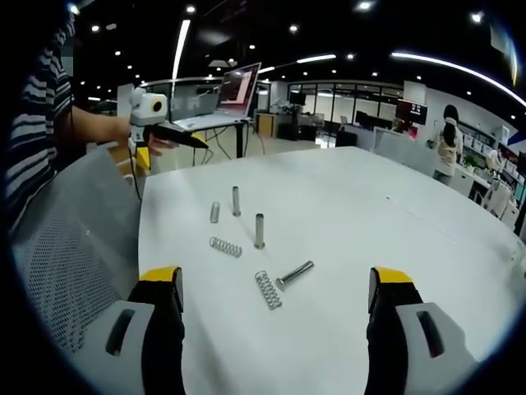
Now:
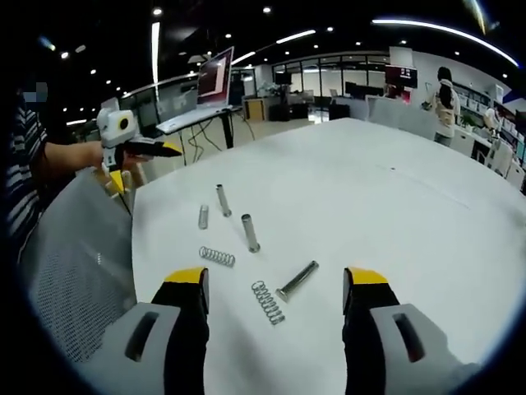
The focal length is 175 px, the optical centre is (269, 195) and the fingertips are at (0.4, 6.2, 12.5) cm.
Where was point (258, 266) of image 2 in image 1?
[261, 260]
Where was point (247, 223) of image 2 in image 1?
[260, 221]
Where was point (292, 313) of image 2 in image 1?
[288, 302]
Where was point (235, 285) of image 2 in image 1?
[240, 272]
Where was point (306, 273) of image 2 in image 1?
[303, 269]
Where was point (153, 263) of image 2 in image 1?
[161, 245]
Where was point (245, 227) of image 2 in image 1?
[257, 225]
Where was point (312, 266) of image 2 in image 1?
[309, 264]
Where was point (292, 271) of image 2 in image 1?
[291, 267]
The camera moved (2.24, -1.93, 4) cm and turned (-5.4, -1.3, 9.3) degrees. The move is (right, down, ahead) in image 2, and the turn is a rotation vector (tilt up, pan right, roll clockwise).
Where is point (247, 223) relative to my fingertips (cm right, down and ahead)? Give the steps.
In image 1: (260, 221)
Lens distortion: small
Corrected for the turn = (260, 221) rotated by (5.4, 1.3, -9.3) degrees = (267, 205)
Parallax in x = 267 − 247 = 20 px
Pixels from centre = 267 − 269 = -2 px
Depth = (focal length × move right − pixels from centre × move ahead) ÷ parallax = (175 × 2.24 − (-2) × 4) ÷ 20 = (392 − (-8)) ÷ 20 = 400 ÷ 20 = 20.0 cm
Right of the camera = (x − centre x) × depth ÷ focal length = (247 − 269) × 20.0 ÷ 175 = -2.5 cm
Down from the camera = (y − centre y) × depth ÷ focal length = (223 − 195) × 20.0 ÷ 175 = 3.2 cm
From the fingertips = (right, down, depth) − fingertips = (-2.5, 3.2, 20.0) − (0.4, 6.2, 12.5) = (-2.9, -3.0, 7.5) cm
Between the fingers? no
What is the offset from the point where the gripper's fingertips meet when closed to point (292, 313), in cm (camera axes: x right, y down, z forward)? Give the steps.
In image 1: (288, 302)
Lens distortion: too large to triangulate
Depth ≈ 14.9 cm
Right of the camera ≈ 2.4 cm
Down from the camera ≈ 12.2 cm
From the fingertips = (right, down, depth) − fingertips = (2.4, 12.2, 14.9) − (0.4, 6.2, 12.5) = (2.0, 6.0, 2.4) cm
Between the fingers? no
